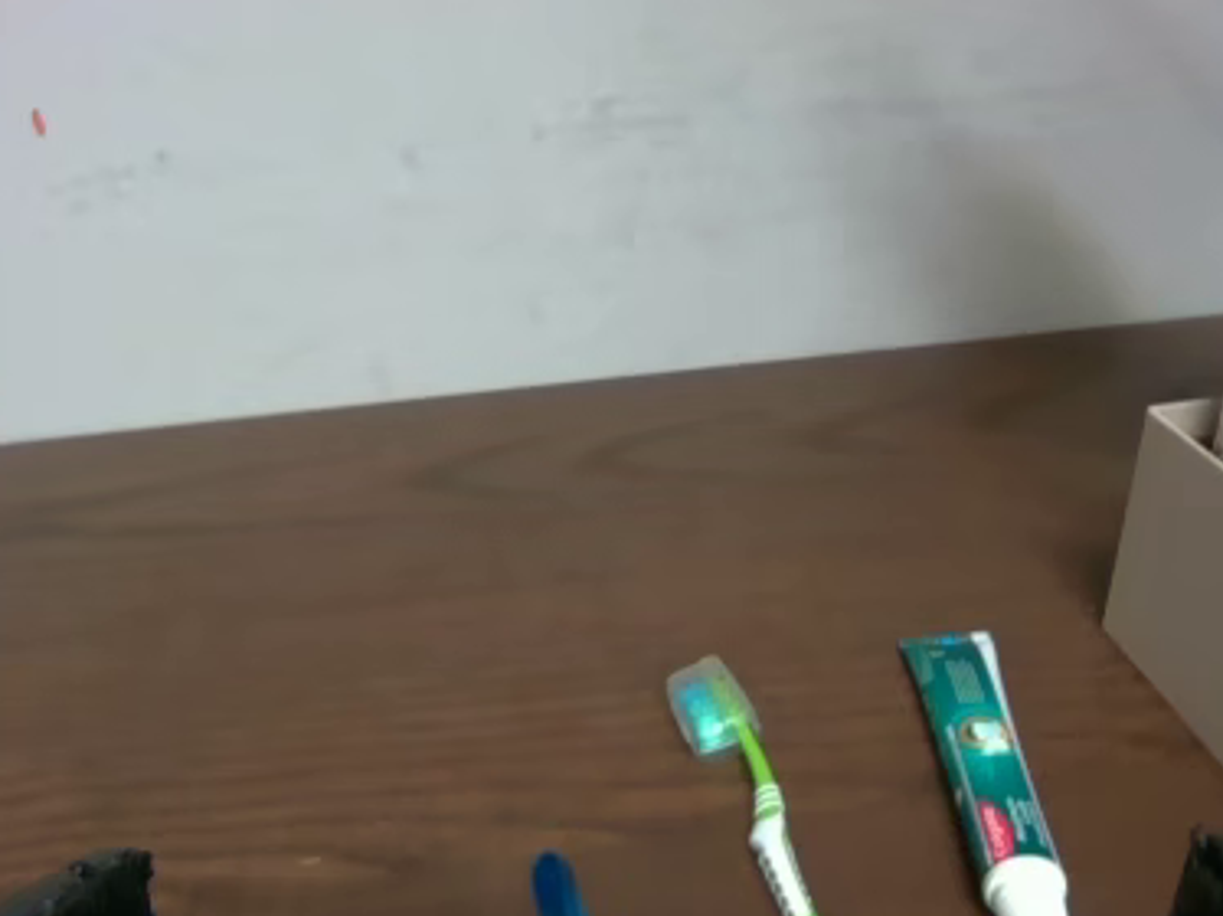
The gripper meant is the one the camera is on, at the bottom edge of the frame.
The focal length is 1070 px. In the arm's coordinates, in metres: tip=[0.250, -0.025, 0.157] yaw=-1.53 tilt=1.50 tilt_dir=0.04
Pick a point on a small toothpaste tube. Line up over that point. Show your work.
Small toothpaste tube: at (949, 662)
Going straight down, the gripper lands: below the picture
Offset right in the picture ≈ 0.102 m
Offset up in the picture ≈ 0.228 m
Picture right, in the arm's axes = (cos(yaw), sin(yaw)) = (cos(-1.53), sin(-1.53)) = (0.041, -0.999)
Picture up, in the arm's axes = (-sin(yaw), cos(yaw)) = (0.999, 0.041)
Move = offset right × picture right + offset up × picture up = 0.102 × (0.041, -0.999) + 0.228 × (0.999, 0.041) = (0.232, -0.093) m
Goal = tip + move = (0.250, -0.025) + (0.232, -0.093) = (0.482, -0.118) m
Distance to move = √(0.232² + (-0.093)²) = 0.250 m
Lined up before the move (within 0.02 m)? 0.250 ≥ 0.02, so no
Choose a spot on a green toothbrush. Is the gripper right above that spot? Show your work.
Green toothbrush: at (711, 704)
Going straight down, the gripper lands: below the picture
Offset right in the picture ≈ 0.019 m
Offset up in the picture ≈ 0.217 m
Picture right, in the arm's axes = (cos(yaw), sin(yaw)) = (cos(-1.53), sin(-1.53)) = (0.041, -0.999)
Picture up, in the arm's axes = (-sin(yaw), cos(yaw)) = (0.999, 0.041)
Move = offset right × picture right + offset up × picture up = 0.019 × (0.041, -0.999) + 0.217 × (0.999, 0.041) = (0.218, -0.010) m
Goal = tip + move = (0.250, -0.025) + (0.218, -0.010) = (0.468, -0.035) m
Distance to move = √(0.218² + (-0.010)²) = 0.218 m
Lined up (within 0.02 m)? 0.218 ≥ 0.02, so no
